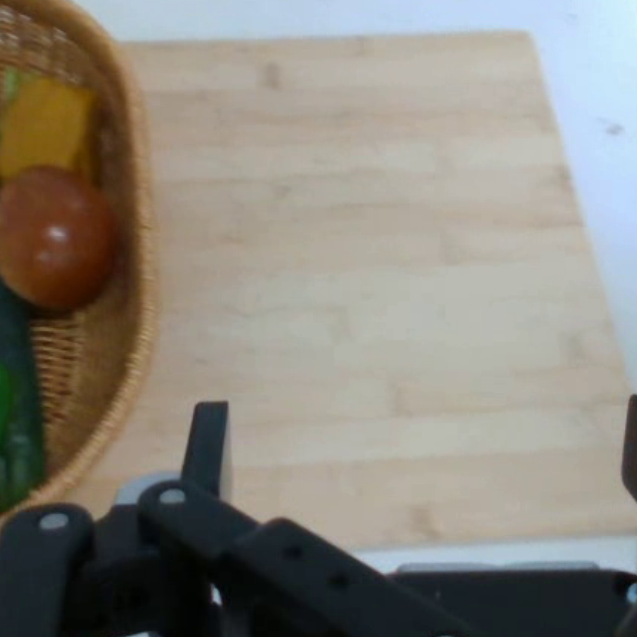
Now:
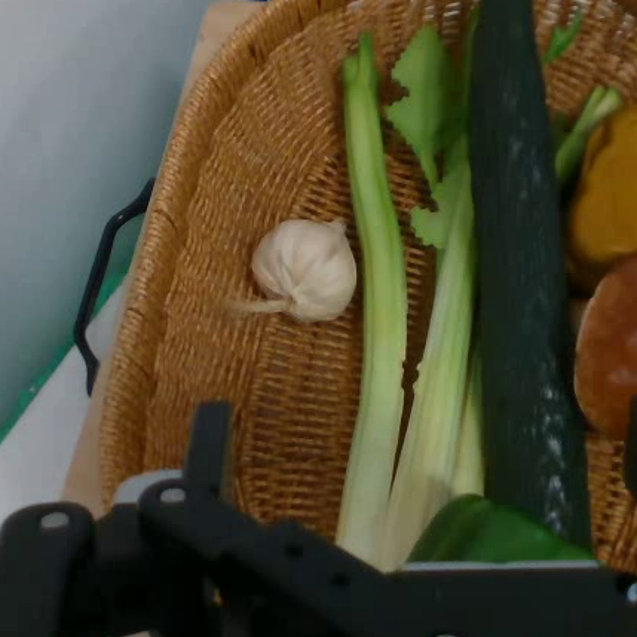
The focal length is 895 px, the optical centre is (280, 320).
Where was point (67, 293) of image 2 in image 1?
out of view
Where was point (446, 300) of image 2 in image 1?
out of view
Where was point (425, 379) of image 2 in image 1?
out of view
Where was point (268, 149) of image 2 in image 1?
out of view
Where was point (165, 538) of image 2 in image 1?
on the gripper
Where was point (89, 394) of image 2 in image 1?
out of view
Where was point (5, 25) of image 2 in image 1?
out of view
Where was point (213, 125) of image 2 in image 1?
out of view
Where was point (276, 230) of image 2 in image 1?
out of view
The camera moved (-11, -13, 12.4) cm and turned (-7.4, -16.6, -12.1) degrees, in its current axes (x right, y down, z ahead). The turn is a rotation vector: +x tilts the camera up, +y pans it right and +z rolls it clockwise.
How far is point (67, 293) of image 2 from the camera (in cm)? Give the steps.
Match in image 1: out of view, so can't triangulate
Depth by eye ~ 70.1 cm
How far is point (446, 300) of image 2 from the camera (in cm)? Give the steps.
Match in image 1: out of view, so can't triangulate
Depth by eye ~ 40.2 cm
